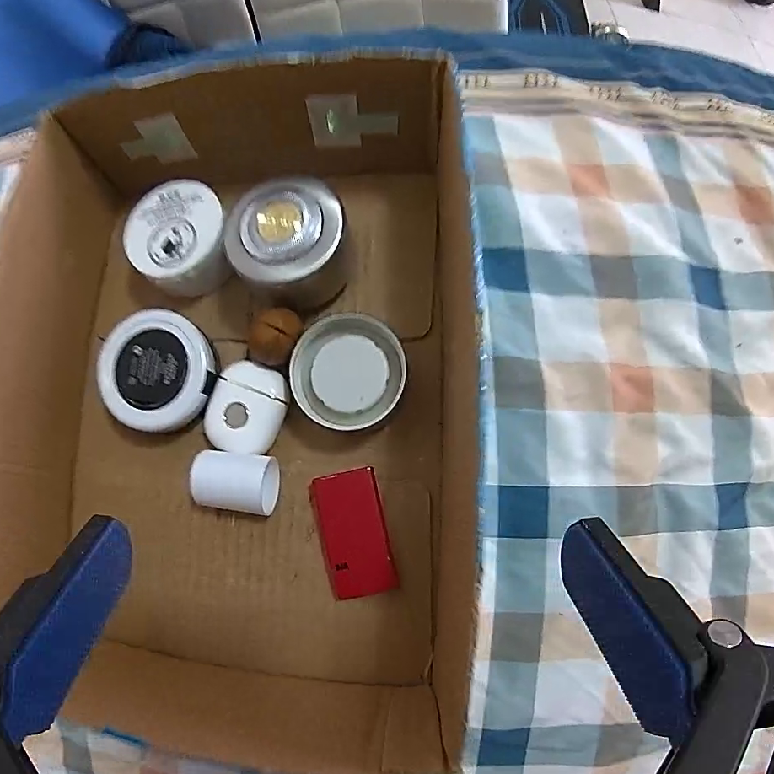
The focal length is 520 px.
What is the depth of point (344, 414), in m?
0.288
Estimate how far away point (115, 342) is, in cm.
30.7
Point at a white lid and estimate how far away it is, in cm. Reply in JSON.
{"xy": [172, 231], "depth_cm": 30.8}
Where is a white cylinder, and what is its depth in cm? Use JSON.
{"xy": [228, 482], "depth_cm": 27.6}
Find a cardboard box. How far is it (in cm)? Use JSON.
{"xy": [228, 653], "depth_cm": 27.8}
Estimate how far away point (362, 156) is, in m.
0.328
